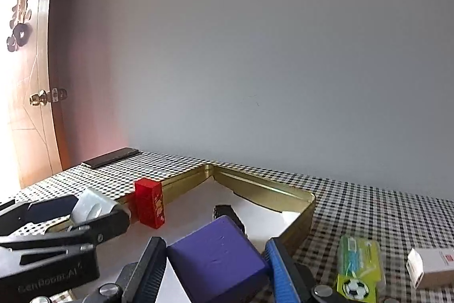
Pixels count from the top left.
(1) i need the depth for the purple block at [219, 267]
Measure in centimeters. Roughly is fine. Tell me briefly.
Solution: The distance between the lens and the purple block at [219, 267] is 11 cm.
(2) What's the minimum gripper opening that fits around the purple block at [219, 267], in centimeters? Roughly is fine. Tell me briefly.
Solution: To grasp the purple block at [219, 267], the gripper must open about 4 cm.
